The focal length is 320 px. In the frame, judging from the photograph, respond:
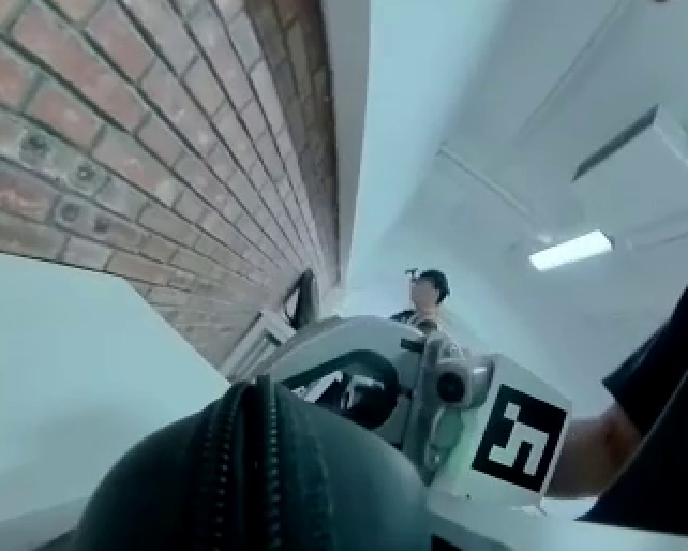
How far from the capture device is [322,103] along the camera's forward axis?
915 mm

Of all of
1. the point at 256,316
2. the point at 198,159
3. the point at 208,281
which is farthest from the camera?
the point at 256,316

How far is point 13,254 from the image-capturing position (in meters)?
0.312

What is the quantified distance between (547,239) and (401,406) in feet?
11.980

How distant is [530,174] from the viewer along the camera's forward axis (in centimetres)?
299.9

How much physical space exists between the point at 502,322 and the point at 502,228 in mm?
1237

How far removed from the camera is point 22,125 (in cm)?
24.9

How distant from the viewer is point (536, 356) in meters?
3.995

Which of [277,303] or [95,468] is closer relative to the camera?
[95,468]

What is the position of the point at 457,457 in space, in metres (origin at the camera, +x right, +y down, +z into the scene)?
(0.071, 0.103, 0.173)

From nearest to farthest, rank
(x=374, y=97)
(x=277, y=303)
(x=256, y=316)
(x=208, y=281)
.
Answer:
(x=374, y=97)
(x=208, y=281)
(x=256, y=316)
(x=277, y=303)

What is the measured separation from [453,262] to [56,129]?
468.8 cm

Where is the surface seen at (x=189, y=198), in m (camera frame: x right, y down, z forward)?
(-0.323, -0.176, 0.645)

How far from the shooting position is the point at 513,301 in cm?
414.1

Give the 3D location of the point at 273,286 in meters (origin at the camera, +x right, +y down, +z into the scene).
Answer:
(-0.377, 0.053, 1.723)

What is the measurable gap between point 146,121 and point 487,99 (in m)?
2.929

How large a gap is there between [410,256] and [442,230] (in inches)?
22.27

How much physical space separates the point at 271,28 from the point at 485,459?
0.714m

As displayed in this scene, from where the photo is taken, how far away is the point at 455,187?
4003 millimetres

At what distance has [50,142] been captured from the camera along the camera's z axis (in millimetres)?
296

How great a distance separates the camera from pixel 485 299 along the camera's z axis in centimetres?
447.6

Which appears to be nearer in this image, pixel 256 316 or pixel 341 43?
pixel 341 43

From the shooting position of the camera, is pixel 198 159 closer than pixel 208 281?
Yes
